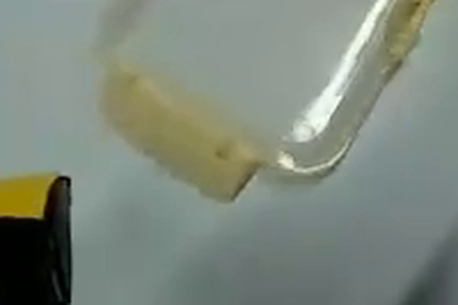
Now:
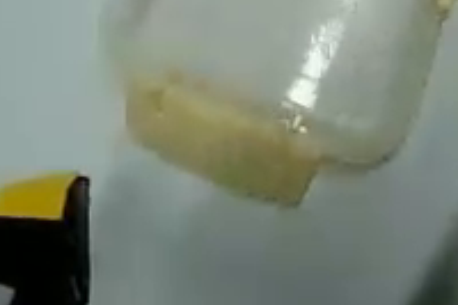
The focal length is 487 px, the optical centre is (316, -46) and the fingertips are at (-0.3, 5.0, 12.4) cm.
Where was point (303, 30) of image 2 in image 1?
[270, 59]
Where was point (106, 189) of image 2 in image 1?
[82, 171]
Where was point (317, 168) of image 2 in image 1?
[256, 170]
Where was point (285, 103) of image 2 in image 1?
[240, 110]
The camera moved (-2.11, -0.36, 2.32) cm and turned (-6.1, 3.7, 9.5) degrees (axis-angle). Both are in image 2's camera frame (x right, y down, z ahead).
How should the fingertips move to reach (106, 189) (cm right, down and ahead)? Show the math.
Same point in image 1: (82, 171)
Lens distortion: too large to triangulate
Estimated depth ≈ 13.5 cm
Right of the camera ≈ -6.9 cm
Down from the camera ≈ 7.7 cm
From the fingertips = (right, down, depth) - fingertips = (-6.9, 7.7, 13.5) - (-0.3, 5.0, 12.4) = (-6.6, 2.7, 1.1) cm
If I closed now, would that point be between the fingertips? no
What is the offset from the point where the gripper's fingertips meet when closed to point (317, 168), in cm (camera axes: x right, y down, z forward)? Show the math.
Same point in image 1: (256, 170)
Lens distortion: large, but it mostly cancels out here
With the camera's turn undone = (256, 170) rotated by (6.1, -3.7, -9.5) degrees = (258, 121)
Shift in x = 258 - 317 = -59 px
Pixels from centre = 258 - 316 = -58 px
Depth = (focal length × move right - pixels from centre × move ahead) / shift = (487 × (-2.11) - (-58) × 2.32) / (-59) = (-1027.57 - (-134.56)) / (-59) = -893.01 / (-59) = 15.1 cm
Right of the camera ≈ 0.0 cm
Down from the camera ≈ 7.2 cm
From the fingertips = (right, down, depth) - fingertips = (0.0, 7.2, 15.1) - (-0.3, 5.0, 12.4) = (0.3, 2.2, 2.7) cm
If I closed now, would that point be between the fingertips? no
